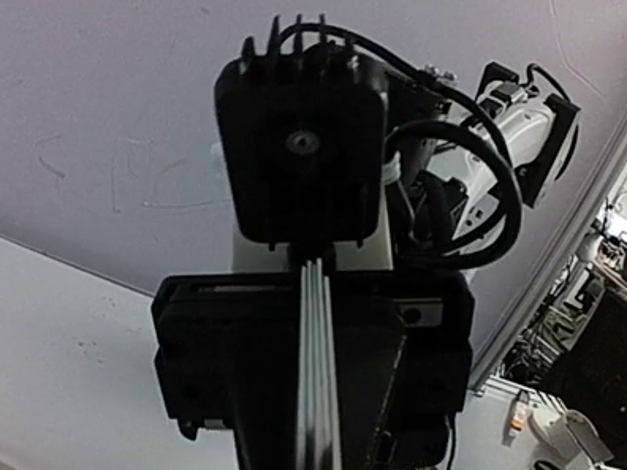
The spot at 561,2 appears at a camera distance of sixty-seven centimetres.
Straight-line distance, the spot at 561,2 to the spot at 586,295: three hundred fifty-seven centimetres.
Checking the spot at 0,87 against the spot at 586,295, the farther from the camera turns out to be the spot at 586,295.
When the spot at 535,268 and the spot at 402,367 are compared by camera distance, the farther is the spot at 535,268.
The z-distance from the camera to the spot at 429,454 is eighteen centimetres.
The distance from the spot at 429,454 to the spot at 146,163 is sixty-one centimetres.
The image puts the spot at 146,163 at a depth of seventy centimetres.
A straight line from the spot at 0,87 to the spot at 535,268 would be eighty-five centimetres long.
